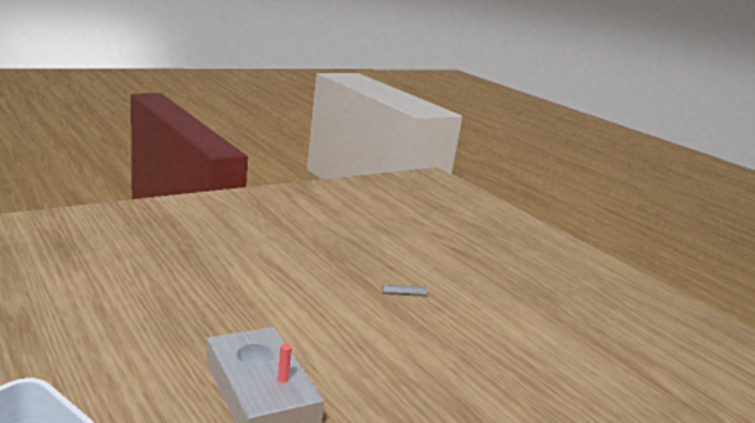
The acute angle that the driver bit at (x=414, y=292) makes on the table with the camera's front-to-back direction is 79 degrees.
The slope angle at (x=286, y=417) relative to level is 89 degrees.
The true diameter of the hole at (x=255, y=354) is 19 mm.
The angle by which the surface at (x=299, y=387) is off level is 0 degrees.
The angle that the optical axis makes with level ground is 22 degrees.
